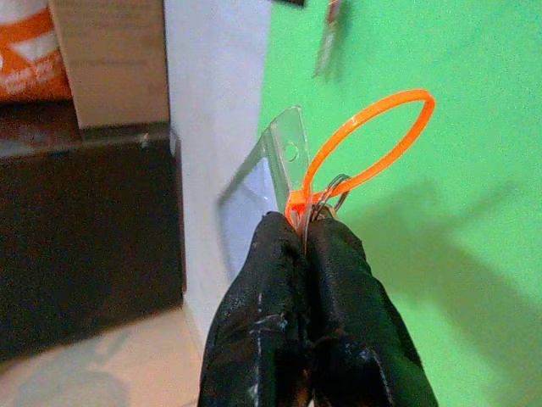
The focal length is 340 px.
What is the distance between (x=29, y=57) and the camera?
24.75 inches

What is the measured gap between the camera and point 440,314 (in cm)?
20.0

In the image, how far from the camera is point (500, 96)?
0.155m

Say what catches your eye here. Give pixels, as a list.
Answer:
- clear tag (268, 174)

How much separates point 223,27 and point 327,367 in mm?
386

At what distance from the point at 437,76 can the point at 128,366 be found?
2.951 feet

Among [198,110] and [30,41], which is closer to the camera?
[198,110]

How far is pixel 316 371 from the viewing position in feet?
0.202

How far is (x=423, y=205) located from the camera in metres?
0.196

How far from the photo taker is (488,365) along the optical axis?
0.594 feet

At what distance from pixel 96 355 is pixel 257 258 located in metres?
0.941

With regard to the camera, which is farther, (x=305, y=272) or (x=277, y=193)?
(x=277, y=193)

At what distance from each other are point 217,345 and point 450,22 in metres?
0.187

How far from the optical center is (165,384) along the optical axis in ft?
2.612

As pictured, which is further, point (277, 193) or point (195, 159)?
point (195, 159)

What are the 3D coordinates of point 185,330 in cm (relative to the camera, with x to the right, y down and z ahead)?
(-22.4, 33.2, 87.8)

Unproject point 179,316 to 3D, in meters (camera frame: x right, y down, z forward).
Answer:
(-0.246, 0.306, 0.904)

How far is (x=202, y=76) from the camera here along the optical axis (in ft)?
1.483
